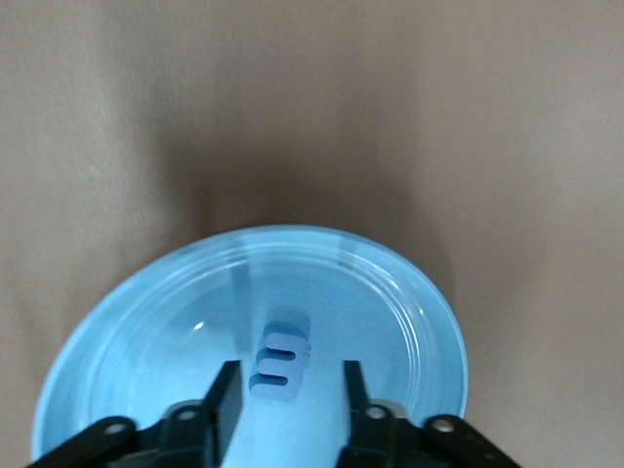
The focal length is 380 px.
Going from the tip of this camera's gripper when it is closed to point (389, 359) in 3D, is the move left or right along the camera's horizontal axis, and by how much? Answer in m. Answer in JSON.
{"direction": "right", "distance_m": 0.050}

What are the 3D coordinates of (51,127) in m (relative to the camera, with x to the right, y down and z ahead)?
(-0.102, -0.043, 0.145)

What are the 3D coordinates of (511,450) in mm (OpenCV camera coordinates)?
(130, 140, 247)

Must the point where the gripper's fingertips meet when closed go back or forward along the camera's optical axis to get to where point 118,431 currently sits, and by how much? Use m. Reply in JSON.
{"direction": "back", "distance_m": 0.059}

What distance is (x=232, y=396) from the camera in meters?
0.146

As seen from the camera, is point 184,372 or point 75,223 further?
point 184,372

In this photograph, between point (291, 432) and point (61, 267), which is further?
point (291, 432)

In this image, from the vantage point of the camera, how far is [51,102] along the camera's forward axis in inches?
5.63

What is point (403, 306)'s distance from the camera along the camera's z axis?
0.617 ft

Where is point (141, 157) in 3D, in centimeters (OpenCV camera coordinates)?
(-7.1, -3.3, 15.5)

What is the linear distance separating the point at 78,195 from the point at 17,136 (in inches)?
1.14

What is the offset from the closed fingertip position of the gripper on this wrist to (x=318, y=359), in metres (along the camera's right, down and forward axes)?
(0.012, -0.001, 0.027)

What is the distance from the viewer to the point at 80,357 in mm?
150

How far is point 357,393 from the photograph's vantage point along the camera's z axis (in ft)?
0.429

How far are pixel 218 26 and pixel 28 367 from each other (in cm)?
16.6

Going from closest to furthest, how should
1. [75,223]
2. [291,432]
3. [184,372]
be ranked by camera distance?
[75,223], [184,372], [291,432]

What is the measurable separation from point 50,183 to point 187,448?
11.8 centimetres

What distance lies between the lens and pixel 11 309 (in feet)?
0.512

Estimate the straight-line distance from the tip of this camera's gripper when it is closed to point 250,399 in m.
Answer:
0.038

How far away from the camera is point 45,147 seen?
14.6 centimetres

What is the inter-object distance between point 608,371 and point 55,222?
1.103 feet

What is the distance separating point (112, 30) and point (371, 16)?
0.106 m

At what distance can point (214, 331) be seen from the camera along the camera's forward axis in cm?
17.5

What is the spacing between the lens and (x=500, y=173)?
198 mm

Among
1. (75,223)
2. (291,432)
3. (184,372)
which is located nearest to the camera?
(75,223)

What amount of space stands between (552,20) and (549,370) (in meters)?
0.203

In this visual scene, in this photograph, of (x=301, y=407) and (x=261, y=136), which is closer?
(x=261, y=136)
